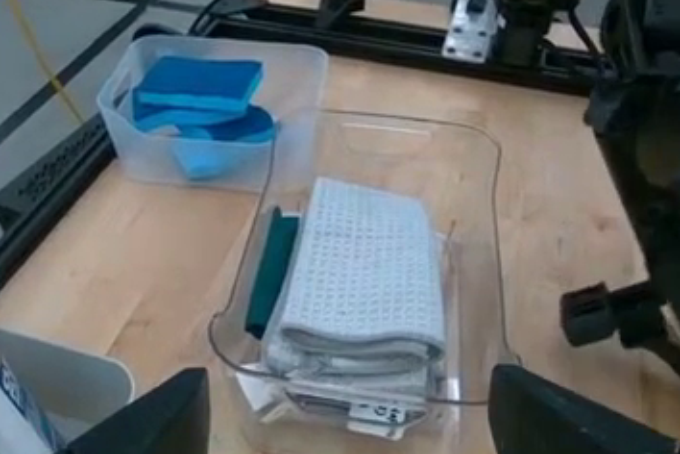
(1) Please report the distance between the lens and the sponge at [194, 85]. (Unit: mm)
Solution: 578 millimeters
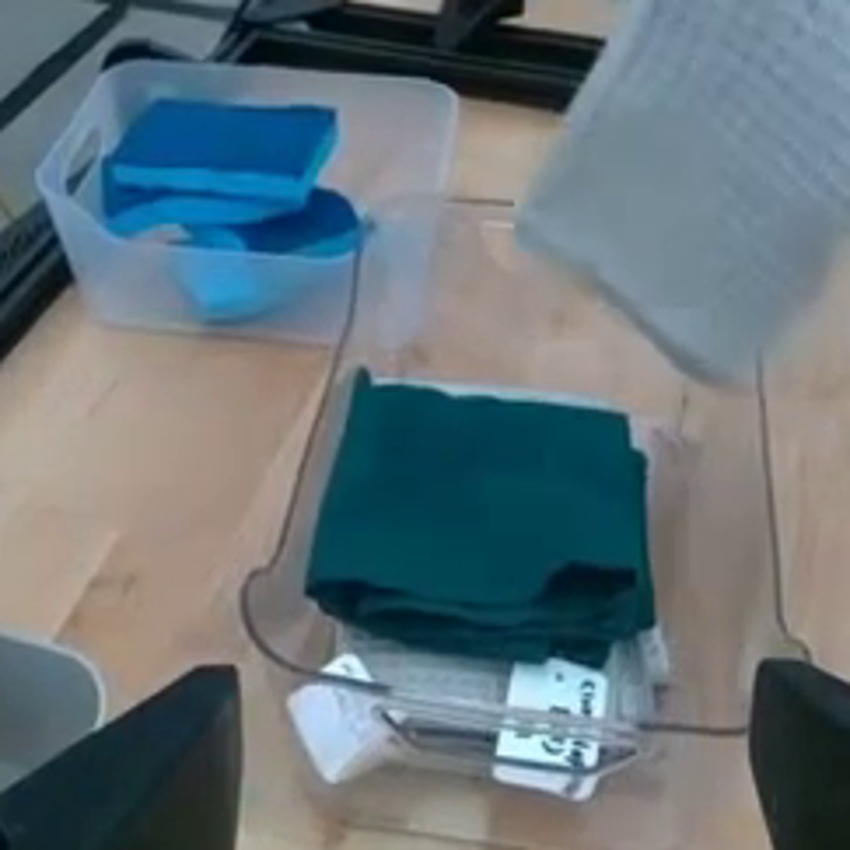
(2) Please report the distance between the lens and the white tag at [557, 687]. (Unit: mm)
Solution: 409 millimeters
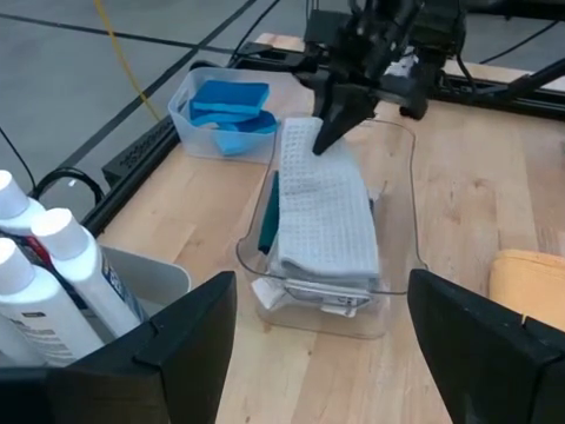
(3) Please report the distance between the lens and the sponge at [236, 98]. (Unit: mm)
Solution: 577 millimeters
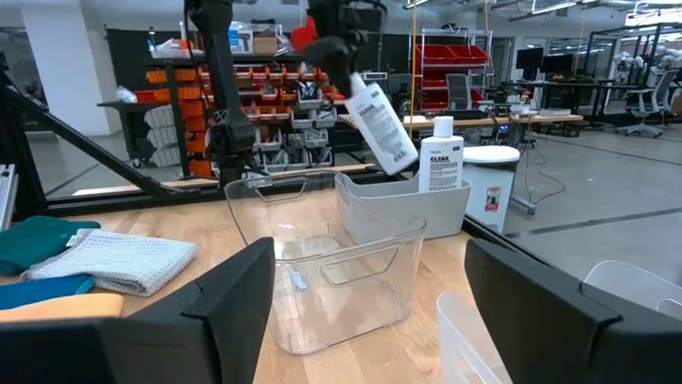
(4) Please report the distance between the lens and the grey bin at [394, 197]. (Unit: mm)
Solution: 501 millimeters
